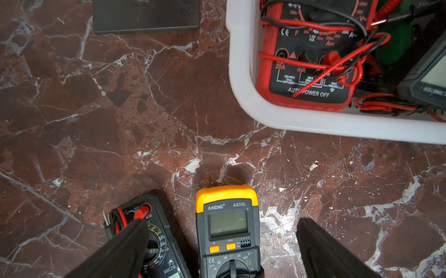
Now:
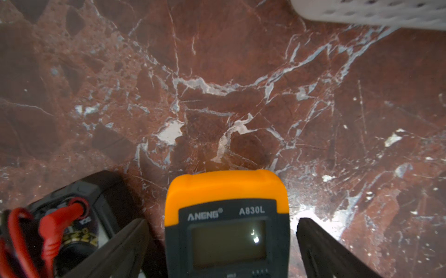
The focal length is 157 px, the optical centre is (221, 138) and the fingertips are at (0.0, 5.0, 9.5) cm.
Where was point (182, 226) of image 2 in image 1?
[205, 213]
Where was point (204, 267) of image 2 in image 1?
[216, 237]
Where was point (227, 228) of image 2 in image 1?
[227, 214]
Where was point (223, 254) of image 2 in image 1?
[226, 229]
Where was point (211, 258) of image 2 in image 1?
[219, 231]
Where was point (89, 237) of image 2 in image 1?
[150, 226]
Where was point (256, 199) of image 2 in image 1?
[241, 198]
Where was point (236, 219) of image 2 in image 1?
[231, 209]
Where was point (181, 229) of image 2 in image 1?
[205, 215]
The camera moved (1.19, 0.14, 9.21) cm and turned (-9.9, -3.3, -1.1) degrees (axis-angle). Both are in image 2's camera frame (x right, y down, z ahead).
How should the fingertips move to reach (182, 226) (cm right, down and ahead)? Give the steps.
Match in image 1: (205, 213)
Lens distortion: small
Without the rotation = (205, 213) rotated by (9.9, 3.3, 1.1) degrees = (214, 181)
Shift in y = 181 - 226 = -45 px
Pixels from centre = 181 - 138 = 43 px
Depth = (focal length * move down - pixels from centre * move ahead) / shift = (157 * 0.14 - 43 * 9.21) / (-45) = (21.98 - 396.03) / (-45) = -374.05 / (-45) = 8.3 cm
Right of the camera ≈ -2.1 cm
Down from the camera ≈ 4.4 cm
From the fingertips = (right, down, depth) - fingertips = (-2.1, 4.4, 8.3) - (0.0, 5.0, 9.5) = (-2.1, -0.6, -1.2) cm
Between the fingers? maybe
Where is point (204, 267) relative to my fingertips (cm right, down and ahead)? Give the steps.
Match in image 1: (216, 237)
Lens distortion: small
Without the rotation = (216, 237) rotated by (9.9, 3.3, 1.1) degrees = (224, 202)
Shift in y = 202 - 267 = -65 px
Pixels from centre = 202 - 138 = 64 px
Depth = (focal length * move down - pixels from centre * move ahead) / shift = (157 * 0.14 - 64 * 9.21) / (-65) = (21.98 - 589.44) / (-65) = -567.46 / (-65) = 8.7 cm
Right of the camera ≈ -1.0 cm
Down from the camera ≈ 6.8 cm
From the fingertips = (right, down, depth) - fingertips = (-1.0, 6.8, 8.7) - (0.0, 5.0, 9.5) = (-1.0, 1.8, -0.8) cm
Between the fingers? maybe
